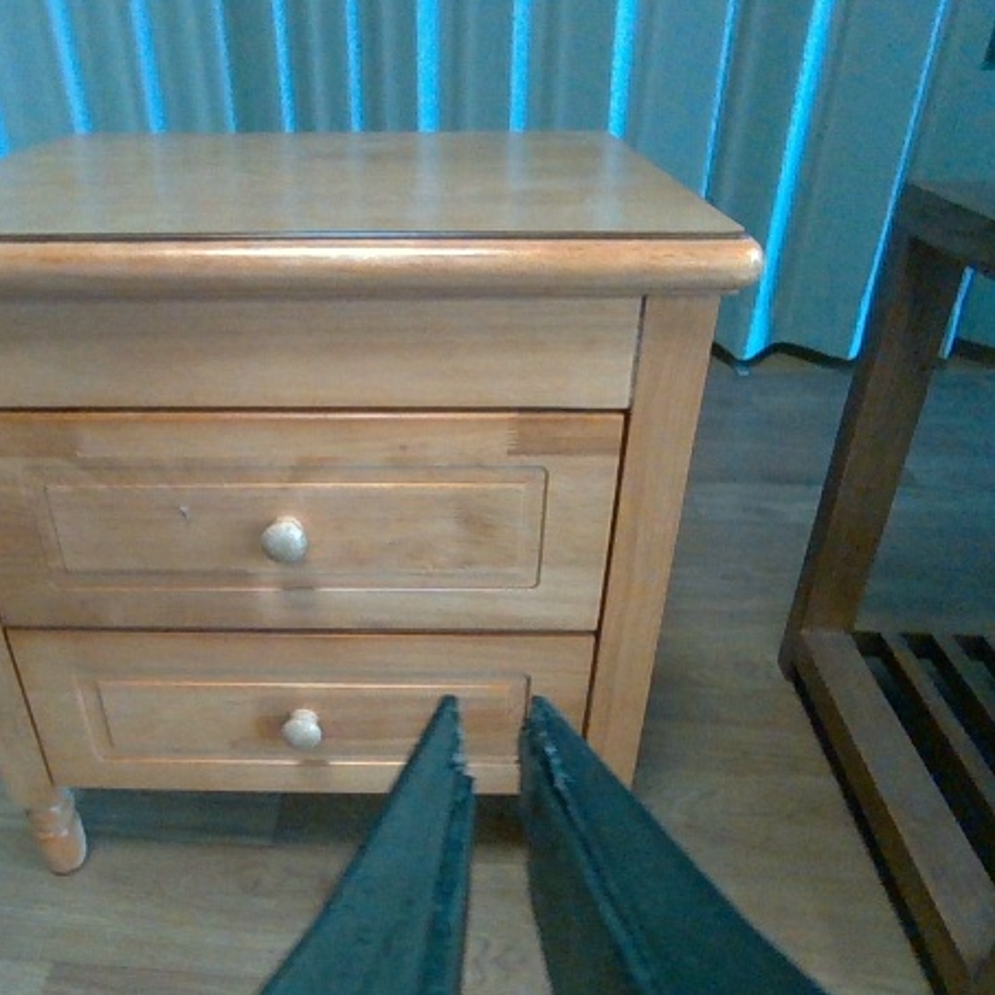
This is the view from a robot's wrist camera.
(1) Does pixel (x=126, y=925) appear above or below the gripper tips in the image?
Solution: below
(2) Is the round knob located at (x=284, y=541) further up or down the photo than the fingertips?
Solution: up
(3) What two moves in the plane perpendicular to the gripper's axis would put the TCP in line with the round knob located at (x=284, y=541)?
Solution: 2.9 inches to the left, then 7.2 inches down
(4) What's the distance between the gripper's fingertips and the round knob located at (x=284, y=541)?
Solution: 15.5 inches
